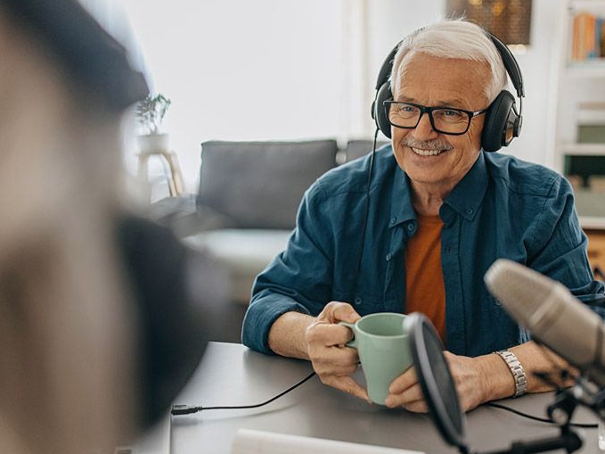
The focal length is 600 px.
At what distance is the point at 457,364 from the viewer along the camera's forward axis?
30.9 inches

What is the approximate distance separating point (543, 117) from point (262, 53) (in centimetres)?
187

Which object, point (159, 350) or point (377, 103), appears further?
point (377, 103)

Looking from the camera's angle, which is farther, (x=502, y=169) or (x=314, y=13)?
(x=314, y=13)

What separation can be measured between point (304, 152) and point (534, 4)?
1969 mm

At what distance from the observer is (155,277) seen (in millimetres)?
260

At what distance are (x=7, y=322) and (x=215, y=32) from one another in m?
3.57

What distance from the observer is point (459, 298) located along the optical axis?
1.14 meters

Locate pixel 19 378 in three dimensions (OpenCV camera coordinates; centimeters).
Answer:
(-11, 6, 23)

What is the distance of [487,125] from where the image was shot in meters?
1.16

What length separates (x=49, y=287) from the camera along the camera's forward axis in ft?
0.74

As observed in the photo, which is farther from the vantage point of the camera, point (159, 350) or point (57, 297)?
point (159, 350)

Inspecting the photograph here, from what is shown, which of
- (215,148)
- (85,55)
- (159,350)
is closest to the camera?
(85,55)

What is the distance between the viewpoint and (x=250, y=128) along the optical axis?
3.77 meters

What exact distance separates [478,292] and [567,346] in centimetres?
78

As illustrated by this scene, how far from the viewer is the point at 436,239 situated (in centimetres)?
122

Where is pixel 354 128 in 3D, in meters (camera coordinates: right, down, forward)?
(0.34, -0.64, 3.95)

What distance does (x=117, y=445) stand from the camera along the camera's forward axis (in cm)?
27

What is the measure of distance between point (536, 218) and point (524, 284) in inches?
31.9

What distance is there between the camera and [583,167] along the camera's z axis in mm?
3609

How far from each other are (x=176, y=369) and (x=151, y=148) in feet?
0.36

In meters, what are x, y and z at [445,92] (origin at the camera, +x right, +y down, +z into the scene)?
(0.27, -0.26, 1.15)

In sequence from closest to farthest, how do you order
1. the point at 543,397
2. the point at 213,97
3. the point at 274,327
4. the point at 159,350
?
1. the point at 159,350
2. the point at 543,397
3. the point at 274,327
4. the point at 213,97
